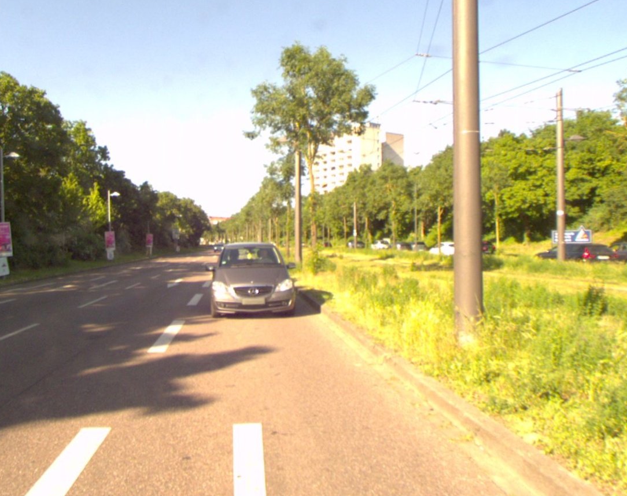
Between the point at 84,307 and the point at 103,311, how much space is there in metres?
1.22

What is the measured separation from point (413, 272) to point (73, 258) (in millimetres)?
30415

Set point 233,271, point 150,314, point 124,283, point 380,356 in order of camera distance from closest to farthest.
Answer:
point 380,356 → point 233,271 → point 150,314 → point 124,283

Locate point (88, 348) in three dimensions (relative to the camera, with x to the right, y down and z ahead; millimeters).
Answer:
(-3868, 1698, 8353)

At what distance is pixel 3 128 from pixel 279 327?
21937 millimetres

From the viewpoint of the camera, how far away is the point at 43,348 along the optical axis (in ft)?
27.0

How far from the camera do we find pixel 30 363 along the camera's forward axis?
280 inches

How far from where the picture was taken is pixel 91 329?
33.5ft

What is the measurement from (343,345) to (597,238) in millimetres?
45594

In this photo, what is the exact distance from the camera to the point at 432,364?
6.16 m

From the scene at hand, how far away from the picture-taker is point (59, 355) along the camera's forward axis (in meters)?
7.71

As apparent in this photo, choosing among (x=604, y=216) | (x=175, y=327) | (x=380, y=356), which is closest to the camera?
(x=380, y=356)

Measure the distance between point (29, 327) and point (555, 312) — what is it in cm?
1067

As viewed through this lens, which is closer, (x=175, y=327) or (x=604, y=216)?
(x=175, y=327)

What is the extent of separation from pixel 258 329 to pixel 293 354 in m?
2.38

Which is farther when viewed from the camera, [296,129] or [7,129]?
[7,129]

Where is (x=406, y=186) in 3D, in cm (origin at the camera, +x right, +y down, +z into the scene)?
(753, -553, 4948)

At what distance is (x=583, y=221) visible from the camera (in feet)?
170

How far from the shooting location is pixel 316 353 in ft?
26.2

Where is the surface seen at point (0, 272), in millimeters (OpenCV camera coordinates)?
(-14820, 1179, 22491)

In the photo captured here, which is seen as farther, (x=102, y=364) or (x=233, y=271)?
(x=233, y=271)

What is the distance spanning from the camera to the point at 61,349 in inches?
320

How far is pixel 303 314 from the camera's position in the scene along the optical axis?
12.2 m
